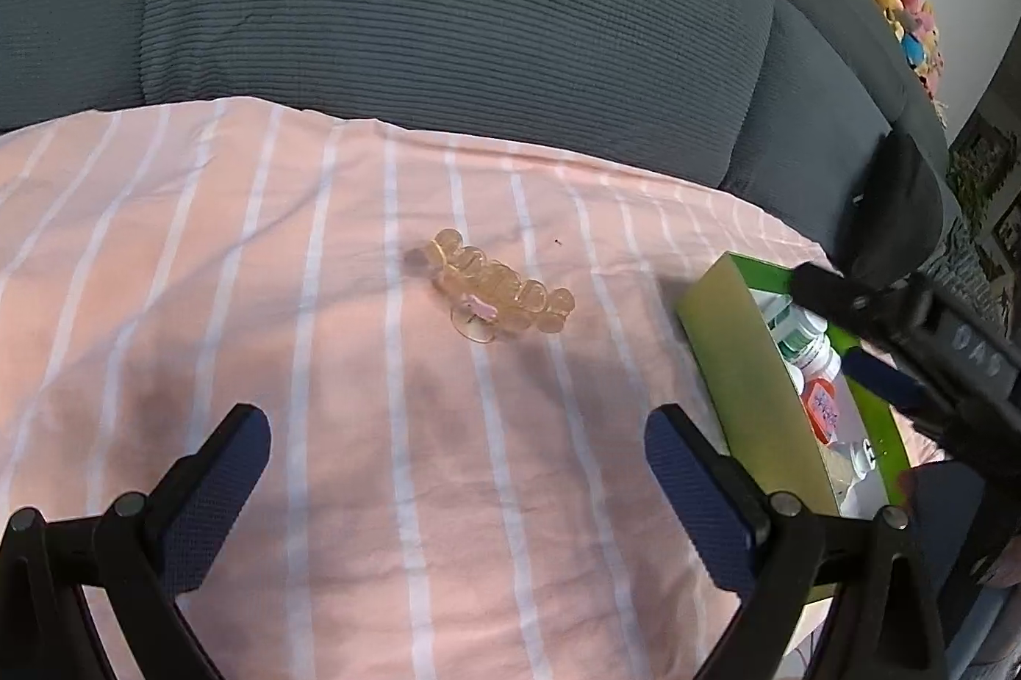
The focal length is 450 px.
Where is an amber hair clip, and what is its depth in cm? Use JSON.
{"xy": [498, 294], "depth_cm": 26.6}
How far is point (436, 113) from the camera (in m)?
0.369
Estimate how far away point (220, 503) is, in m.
0.079
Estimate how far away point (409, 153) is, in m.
0.380
